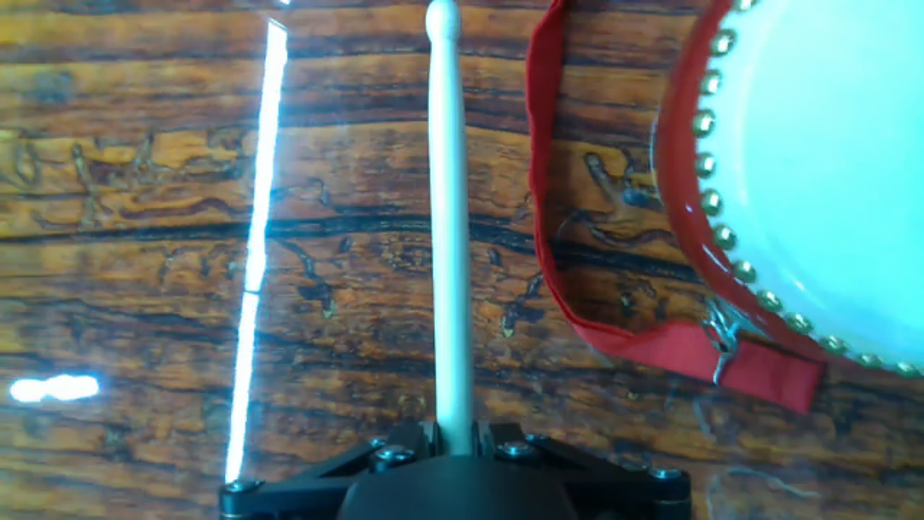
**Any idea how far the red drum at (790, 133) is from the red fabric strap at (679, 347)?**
14.4 cm

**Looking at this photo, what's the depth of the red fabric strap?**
32.5 cm

